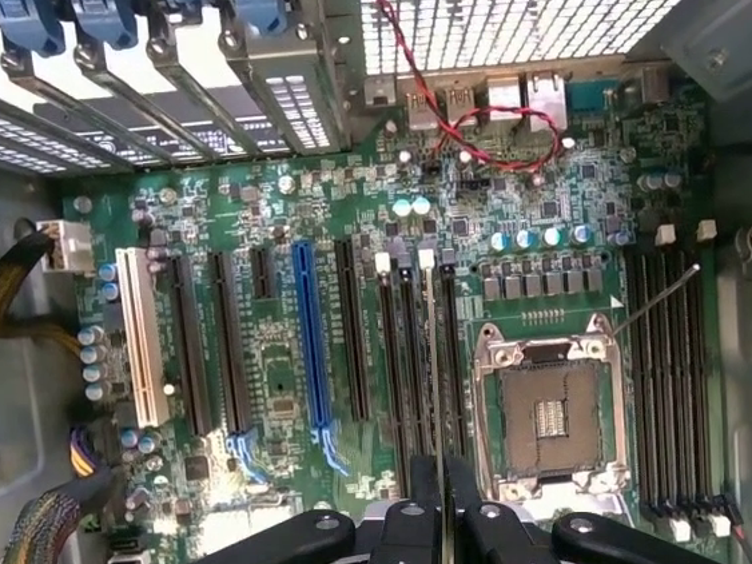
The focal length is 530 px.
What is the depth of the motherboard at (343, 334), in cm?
26.9
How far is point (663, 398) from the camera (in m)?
0.271
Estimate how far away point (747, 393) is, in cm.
25.9
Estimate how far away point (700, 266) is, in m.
0.267
